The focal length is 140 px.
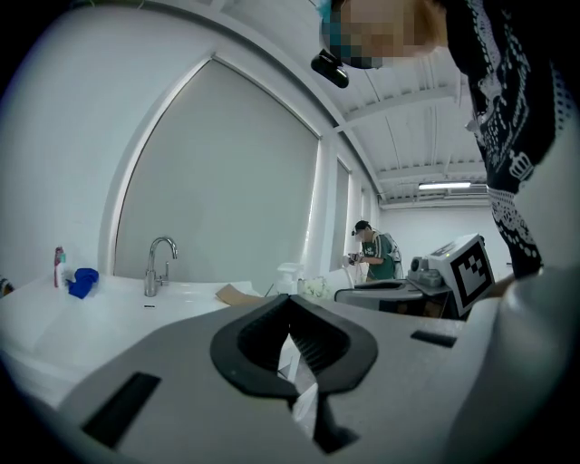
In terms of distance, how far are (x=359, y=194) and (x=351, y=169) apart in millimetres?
521

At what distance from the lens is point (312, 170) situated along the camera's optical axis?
5.075ft

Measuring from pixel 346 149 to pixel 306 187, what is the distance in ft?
4.018

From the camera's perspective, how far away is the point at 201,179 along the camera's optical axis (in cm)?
73.4

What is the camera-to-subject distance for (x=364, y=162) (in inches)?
88.59

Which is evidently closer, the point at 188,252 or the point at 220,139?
the point at 188,252

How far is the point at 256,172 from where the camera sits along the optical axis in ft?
3.351

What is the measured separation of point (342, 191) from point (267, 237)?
161.5cm

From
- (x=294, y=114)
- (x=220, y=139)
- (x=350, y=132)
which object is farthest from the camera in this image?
(x=350, y=132)

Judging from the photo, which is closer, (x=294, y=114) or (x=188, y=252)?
(x=188, y=252)

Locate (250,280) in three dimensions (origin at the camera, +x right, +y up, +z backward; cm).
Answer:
(-28.6, -39.2, -98.5)

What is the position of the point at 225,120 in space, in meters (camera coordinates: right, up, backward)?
(-0.465, 0.810, -0.796)

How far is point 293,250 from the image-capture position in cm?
132.0

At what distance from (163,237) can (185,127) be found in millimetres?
733

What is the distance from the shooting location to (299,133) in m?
1.394

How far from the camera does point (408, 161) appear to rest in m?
2.023

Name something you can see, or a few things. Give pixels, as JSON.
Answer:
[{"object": "person", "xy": [373, 254]}]

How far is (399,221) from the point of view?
2.918 metres
